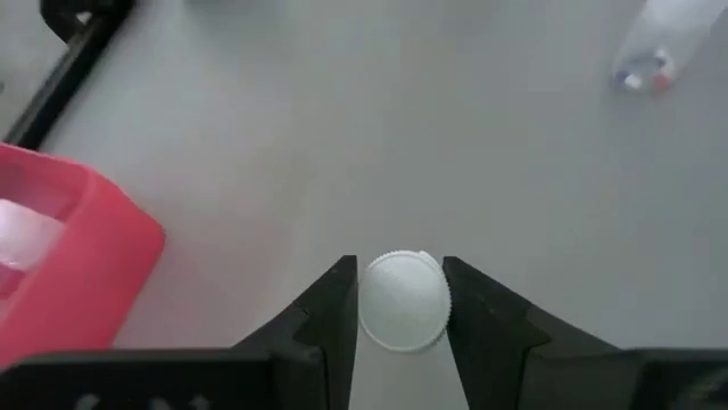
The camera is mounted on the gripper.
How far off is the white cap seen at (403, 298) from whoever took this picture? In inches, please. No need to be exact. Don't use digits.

four inches

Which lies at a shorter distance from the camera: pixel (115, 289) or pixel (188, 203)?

pixel (115, 289)

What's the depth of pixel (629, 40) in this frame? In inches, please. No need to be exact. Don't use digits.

eight inches

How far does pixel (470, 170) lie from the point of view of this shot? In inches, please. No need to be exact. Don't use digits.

eight inches

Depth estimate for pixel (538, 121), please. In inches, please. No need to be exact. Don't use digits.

nine inches

